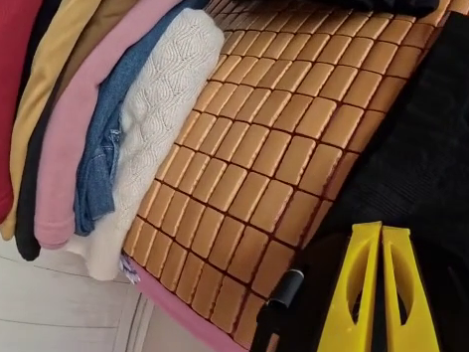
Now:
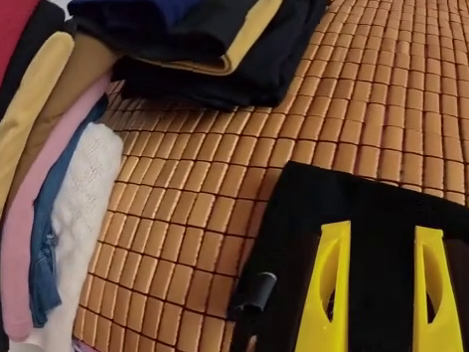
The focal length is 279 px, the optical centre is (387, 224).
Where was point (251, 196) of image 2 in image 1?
[384, 108]
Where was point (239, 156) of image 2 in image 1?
[374, 62]
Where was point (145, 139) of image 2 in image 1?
[252, 38]
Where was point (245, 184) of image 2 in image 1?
[379, 94]
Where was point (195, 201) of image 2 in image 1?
[309, 106]
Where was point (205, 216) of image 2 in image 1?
[320, 125]
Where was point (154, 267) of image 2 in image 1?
[241, 180]
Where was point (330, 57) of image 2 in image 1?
out of view
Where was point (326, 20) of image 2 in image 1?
out of view
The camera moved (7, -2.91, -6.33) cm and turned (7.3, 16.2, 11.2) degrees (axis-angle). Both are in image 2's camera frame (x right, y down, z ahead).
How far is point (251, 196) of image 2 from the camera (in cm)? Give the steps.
In image 1: (384, 108)
Lens distortion: too large to triangulate
Depth ≈ 28.2 cm
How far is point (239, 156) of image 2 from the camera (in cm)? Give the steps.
In image 1: (374, 62)
Lens distortion: too large to triangulate
Depth ≈ 29.9 cm
